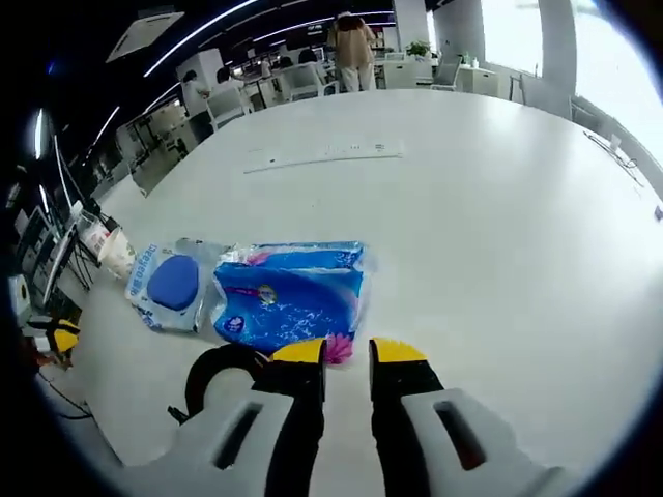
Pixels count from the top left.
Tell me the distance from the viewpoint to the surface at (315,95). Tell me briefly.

207 cm, roughly.

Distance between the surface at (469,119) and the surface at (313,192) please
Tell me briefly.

About 45 cm apart.

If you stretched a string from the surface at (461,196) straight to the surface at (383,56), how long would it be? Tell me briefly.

approx 430 cm

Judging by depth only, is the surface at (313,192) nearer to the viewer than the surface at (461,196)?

no

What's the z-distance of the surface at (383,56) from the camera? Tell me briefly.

Approximately 288 cm.

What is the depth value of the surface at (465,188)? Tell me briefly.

Depth: 25 cm.

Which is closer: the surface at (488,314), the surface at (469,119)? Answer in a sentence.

It's the surface at (488,314).

